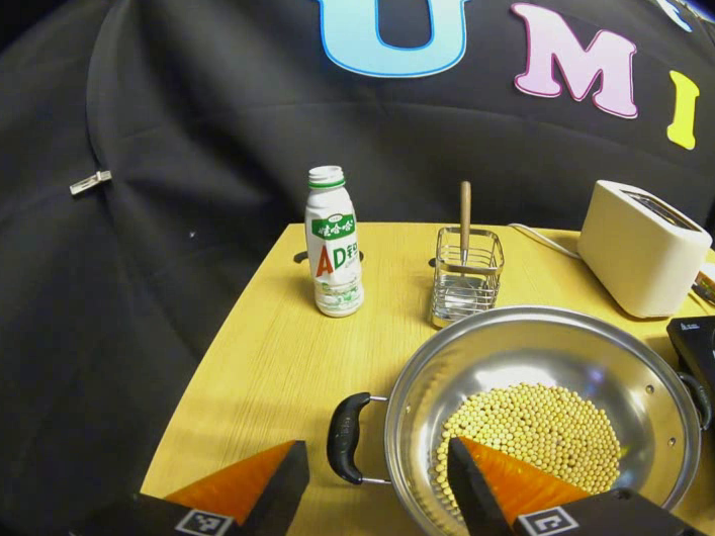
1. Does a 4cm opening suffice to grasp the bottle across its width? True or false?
False.
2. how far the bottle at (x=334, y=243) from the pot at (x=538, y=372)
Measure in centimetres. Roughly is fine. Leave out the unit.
26
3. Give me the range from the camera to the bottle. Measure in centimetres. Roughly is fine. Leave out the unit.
33
